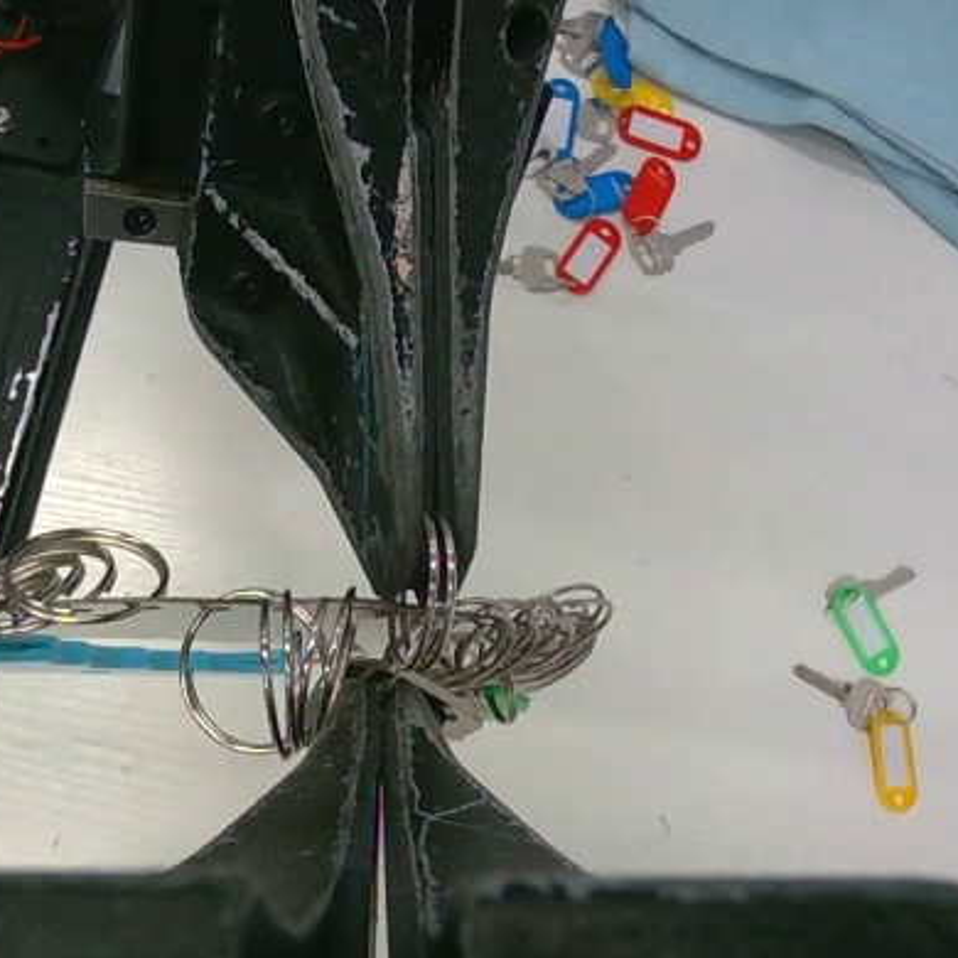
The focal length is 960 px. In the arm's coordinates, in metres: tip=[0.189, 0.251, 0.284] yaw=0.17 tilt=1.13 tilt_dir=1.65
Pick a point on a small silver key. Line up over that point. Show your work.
Small silver key: at (534, 268)
Going straight down, the gripper lands at: (271, 775)
Error right in the picture ≈ 0.127 m
Error up in the picture ≈ 0.254 m
Picture right, in the arm's axes = (cos(yaw), sin(yaw)) = (cos(0.17), sin(0.17)) = (0.986, 0.169)
Picture up, in the arm's axes = (-sin(yaw), cos(yaw)) = (-0.169, 0.986)
Move = error right * picture right + error up * picture up = 0.127 * (0.986, 0.169) + 0.254 * (-0.169, 0.986) = (0.082, 0.272) m
Goal = tip + move = (0.189, 0.251) + (0.082, 0.272) = (0.271, 0.523) m
Length of the move = sqrt(0.082^2 + 0.272^2) = 0.284 m
Already lined up (within 0.02 m)? 0.284 >= 0.02, so no
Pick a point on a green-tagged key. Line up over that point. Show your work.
Green-tagged key: at (851, 600)
Going straight down, the gripper lands at: (271, 775)
Error right in the picture ≈ 0.287 m
Error up in the picture ≈ 0.087 m
Picture right, in the arm's axes = (cos(yaw), sin(yaw)) = (cos(0.17), sin(0.17)) = (0.986, 0.169)
Picture up, in the arm's axes = (-sin(yaw), cos(yaw)) = (-0.169, 0.986)
Move = error right * picture right + error up * picture up = 0.287 * (0.986, 0.169) + 0.087 * (-0.169, 0.986) = (0.268, 0.134) m
Goal = tip + move = (0.189, 0.251) + (0.268, 0.134) = (0.457, 0.385) m
Length of the move = sqrt(0.268^2 + 0.134^2) = 0.300 m
Already lined up (within 0.02 m)? 0.300 >= 0.02, so no
